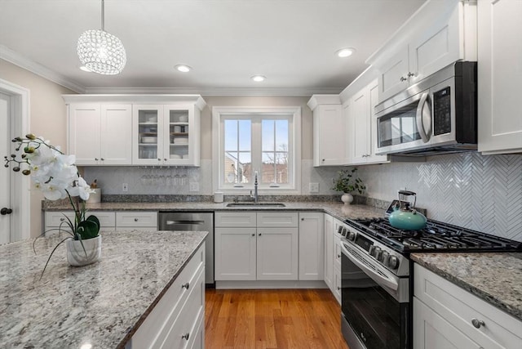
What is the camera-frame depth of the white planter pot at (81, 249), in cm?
102.9
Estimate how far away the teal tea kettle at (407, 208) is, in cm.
157.9
